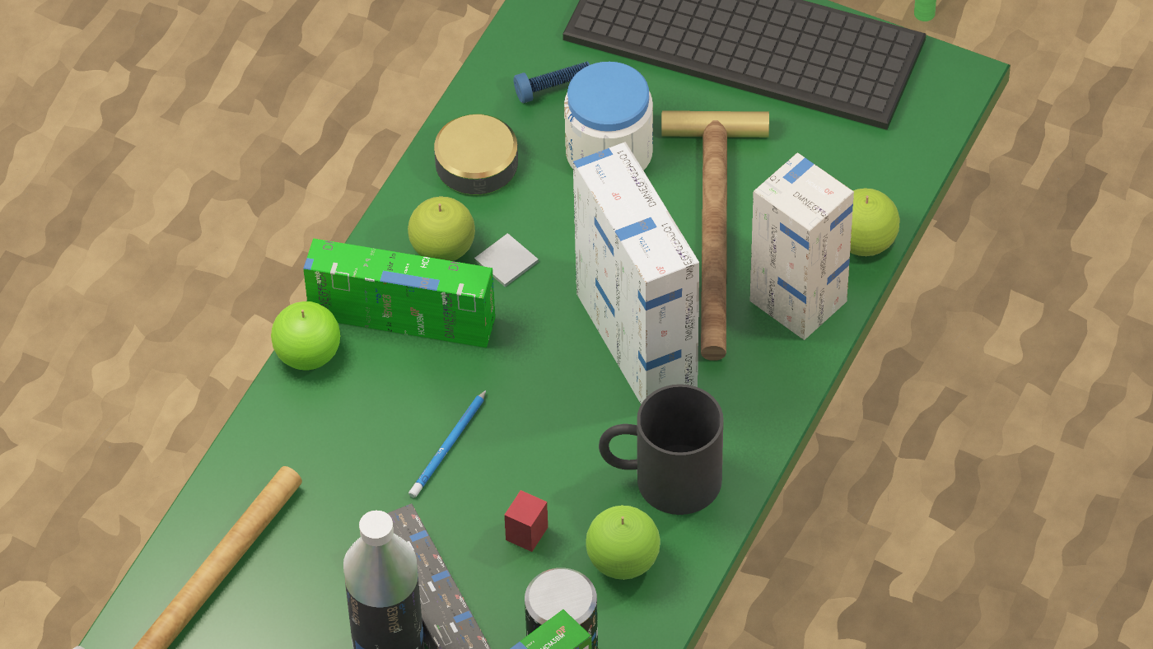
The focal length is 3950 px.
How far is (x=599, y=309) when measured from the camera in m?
3.890

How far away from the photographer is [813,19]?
4143 millimetres

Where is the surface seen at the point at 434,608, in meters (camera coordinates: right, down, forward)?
(-0.133, 0.265, 3.694)

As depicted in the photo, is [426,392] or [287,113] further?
[287,113]

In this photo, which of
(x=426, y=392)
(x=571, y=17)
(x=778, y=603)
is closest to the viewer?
(x=426, y=392)

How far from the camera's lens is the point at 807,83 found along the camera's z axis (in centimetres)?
409.1

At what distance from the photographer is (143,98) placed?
5179 mm

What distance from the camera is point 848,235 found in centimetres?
385.3

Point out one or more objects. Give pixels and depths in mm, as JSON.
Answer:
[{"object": "pen", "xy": [446, 445], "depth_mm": 3838}]

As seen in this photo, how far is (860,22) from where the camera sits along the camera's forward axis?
4.139 m

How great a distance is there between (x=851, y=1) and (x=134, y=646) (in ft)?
6.216

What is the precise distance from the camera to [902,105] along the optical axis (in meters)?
4.093

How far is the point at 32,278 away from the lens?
5.006m

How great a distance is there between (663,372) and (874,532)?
992mm

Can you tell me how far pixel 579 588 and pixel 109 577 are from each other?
1.266m

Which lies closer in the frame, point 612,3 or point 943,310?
point 612,3

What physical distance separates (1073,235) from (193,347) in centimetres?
112.2

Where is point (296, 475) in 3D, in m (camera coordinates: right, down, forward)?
(-0.270, 0.146, 3.803)
